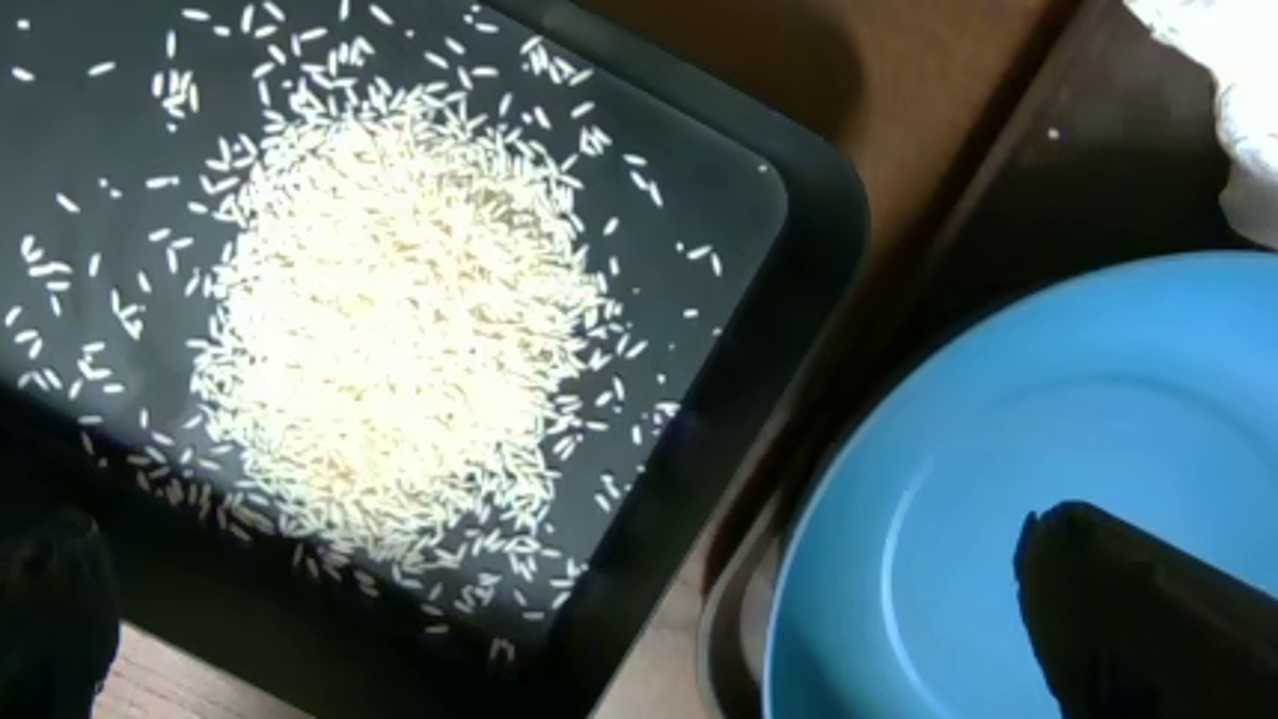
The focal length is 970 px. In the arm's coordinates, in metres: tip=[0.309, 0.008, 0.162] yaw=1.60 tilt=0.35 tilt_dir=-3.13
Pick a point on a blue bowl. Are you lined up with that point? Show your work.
Blue bowl: at (1243, 396)
Where the gripper would land: (552, 275)
Error right in the picture: about 0.186 m
Error up in the picture: about -0.030 m
Picture right, in the arm's axes = (cos(yaw), sin(yaw)) = (cos(1.60), sin(1.60)) = (-0.029, 1.000)
Picture up, in the arm's axes = (-sin(yaw), cos(yaw)) = (-1.000, -0.029)
Move = error right * picture right + error up * picture up = 0.186 * (-0.029, 1.000) + (-0.030) * (-1.000, -0.029) = (0.025, 0.187) m
New position = tip + move = (0.309, 0.008) + (0.025, 0.187) = (0.334, 0.195) m
Length of the move = sqrt(0.025^2 + 0.187^2) = 0.189 m
Lined up (within 0.02 m)? 0.189 >= 0.02, so no
